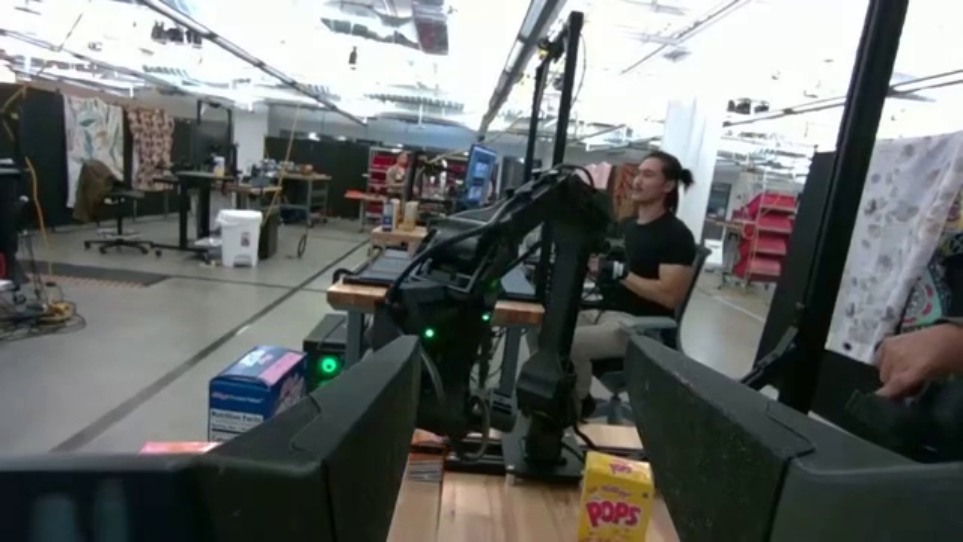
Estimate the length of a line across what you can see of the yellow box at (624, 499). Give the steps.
Physical size ~ 7.5 cm
Opposite edges: (583, 496), (651, 502)
Apparent size = sqrt((651 - 583)**2 + (502 - 496)**2) = 68 px
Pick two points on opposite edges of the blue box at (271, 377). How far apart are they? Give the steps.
Physical size ~ 7.5 cm
Opposite edges: (210, 410), (306, 359)
Apparent size = sqrt((306 - 210)**2 + (410 - 359)**2) = 109 px
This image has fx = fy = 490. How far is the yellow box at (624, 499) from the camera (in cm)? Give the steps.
Depth = focal length * physical size / apparent size = 490 * 7.5 / 68 = 54.0 cm
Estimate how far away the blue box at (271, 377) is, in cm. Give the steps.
Depth = focal length * physical size / apparent size = 490 * 7.5 / 109 = 33.7 cm
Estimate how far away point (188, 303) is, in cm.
398.1
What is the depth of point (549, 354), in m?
0.70
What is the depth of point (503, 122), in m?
5.52
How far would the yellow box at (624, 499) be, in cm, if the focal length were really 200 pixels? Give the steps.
Depth = focal length * physical size / apparent size = 200 * 7.5 / 68 = 22.1 cm
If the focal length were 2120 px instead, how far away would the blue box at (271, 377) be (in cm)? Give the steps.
Depth = focal length * physical size / apparent size = 2120 * 7.5 / 109 = 145.9 cm
